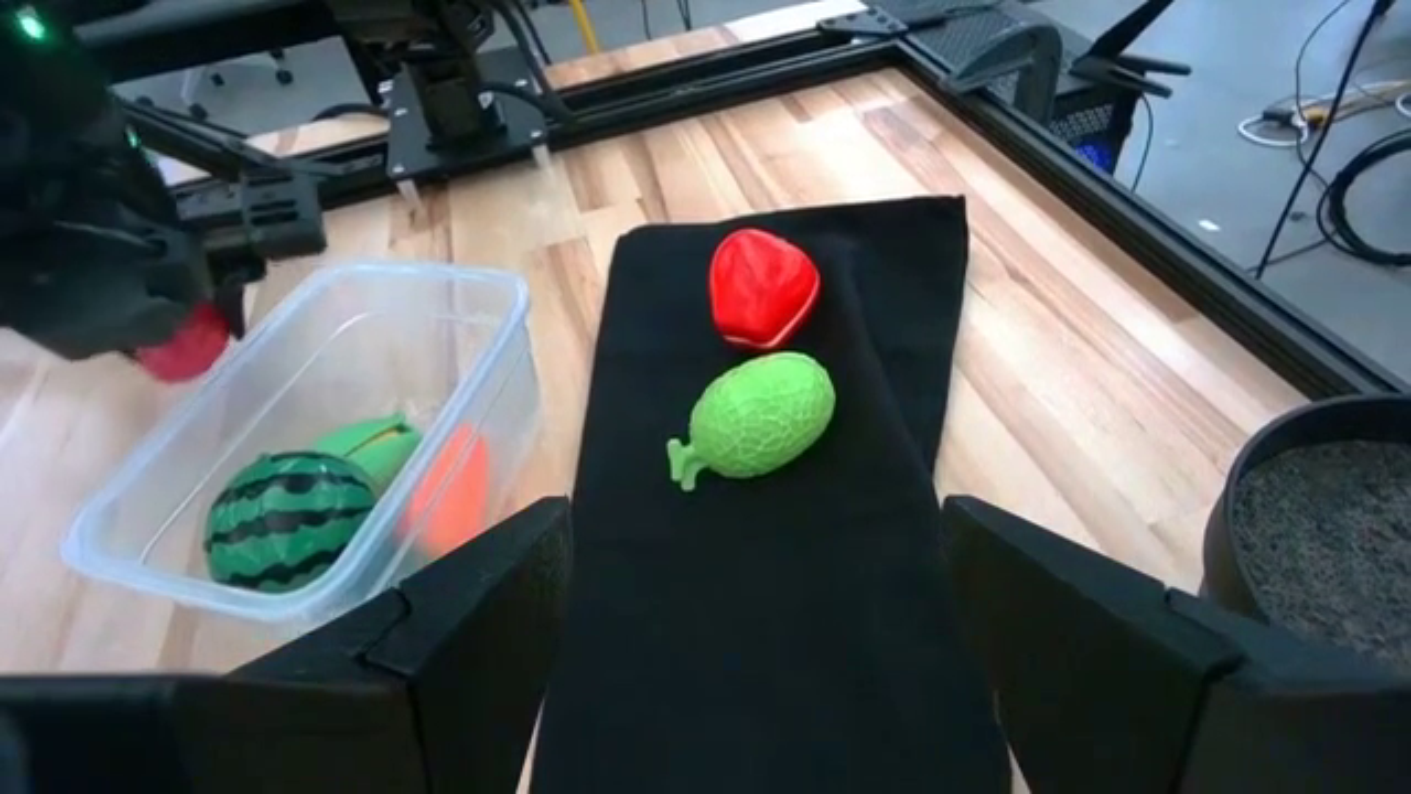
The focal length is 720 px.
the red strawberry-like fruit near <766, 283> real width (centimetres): 5.5
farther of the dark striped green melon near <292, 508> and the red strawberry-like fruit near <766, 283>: red strawberry-like fruit
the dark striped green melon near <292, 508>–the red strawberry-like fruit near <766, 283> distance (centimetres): 23.1
